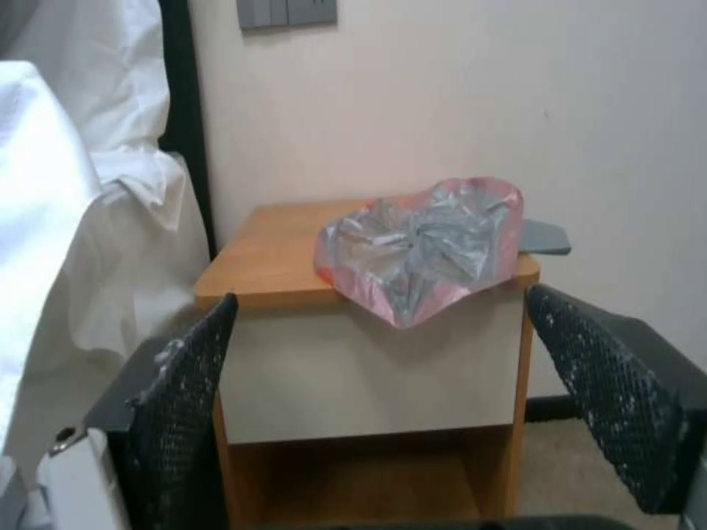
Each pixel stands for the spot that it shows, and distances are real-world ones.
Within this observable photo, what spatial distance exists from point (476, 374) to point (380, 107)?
16.04 inches

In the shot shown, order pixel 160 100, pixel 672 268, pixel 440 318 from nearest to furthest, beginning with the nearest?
pixel 440 318 → pixel 160 100 → pixel 672 268

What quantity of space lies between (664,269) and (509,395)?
598 millimetres

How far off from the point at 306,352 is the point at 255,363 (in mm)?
63

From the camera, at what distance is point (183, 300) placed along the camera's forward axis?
1.626 ft

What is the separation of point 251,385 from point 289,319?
8.5cm

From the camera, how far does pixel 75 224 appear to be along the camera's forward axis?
0.396 ft

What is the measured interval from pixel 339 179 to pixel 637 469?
0.652m

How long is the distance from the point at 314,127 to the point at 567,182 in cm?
51.6

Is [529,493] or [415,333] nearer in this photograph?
[415,333]

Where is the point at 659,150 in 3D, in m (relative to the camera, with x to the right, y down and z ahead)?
(0.614, -0.180, 0.711)

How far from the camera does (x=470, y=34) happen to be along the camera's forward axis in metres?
0.642

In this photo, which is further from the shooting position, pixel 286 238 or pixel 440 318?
pixel 286 238

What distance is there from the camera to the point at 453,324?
0.431 metres

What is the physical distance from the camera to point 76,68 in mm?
449

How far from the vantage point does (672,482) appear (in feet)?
0.241

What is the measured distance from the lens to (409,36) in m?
0.639

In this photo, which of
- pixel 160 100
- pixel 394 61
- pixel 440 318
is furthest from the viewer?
pixel 394 61

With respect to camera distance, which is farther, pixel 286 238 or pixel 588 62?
pixel 588 62

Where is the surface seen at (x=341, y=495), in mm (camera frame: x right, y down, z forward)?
(-23, 312, 654)

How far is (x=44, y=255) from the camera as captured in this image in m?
0.119

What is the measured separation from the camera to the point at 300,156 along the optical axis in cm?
69.0

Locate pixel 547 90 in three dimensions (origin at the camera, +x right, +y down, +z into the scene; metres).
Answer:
(0.367, -0.254, 0.673)
